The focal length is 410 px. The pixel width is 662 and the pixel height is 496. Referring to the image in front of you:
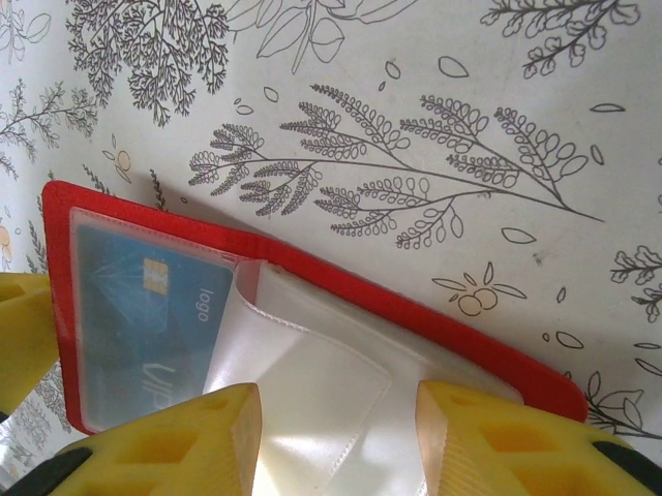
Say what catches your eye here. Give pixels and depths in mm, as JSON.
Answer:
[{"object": "red cover", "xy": [379, 301], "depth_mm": 101}]

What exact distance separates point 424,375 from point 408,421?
0.57 inches

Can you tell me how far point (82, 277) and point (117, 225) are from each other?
0.027 metres

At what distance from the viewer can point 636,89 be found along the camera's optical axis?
0.223 ft

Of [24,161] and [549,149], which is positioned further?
[24,161]

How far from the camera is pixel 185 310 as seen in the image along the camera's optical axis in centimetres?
12.6

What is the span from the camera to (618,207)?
73 mm

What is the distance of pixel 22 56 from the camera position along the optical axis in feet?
0.548

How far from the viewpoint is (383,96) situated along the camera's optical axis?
0.299 ft

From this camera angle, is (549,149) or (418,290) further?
(418,290)

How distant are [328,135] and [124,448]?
77 mm

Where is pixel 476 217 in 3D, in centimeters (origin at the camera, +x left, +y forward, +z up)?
(-3.0, 8.6, 0.6)

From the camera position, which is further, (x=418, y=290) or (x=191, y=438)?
(x=418, y=290)

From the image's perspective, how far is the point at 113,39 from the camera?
135 millimetres

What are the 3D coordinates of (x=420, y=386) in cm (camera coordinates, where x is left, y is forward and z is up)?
(-1.9, 8.9, -3.1)

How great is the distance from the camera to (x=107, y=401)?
0.151 meters

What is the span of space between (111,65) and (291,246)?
0.094m

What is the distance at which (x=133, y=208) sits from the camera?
4.76 inches
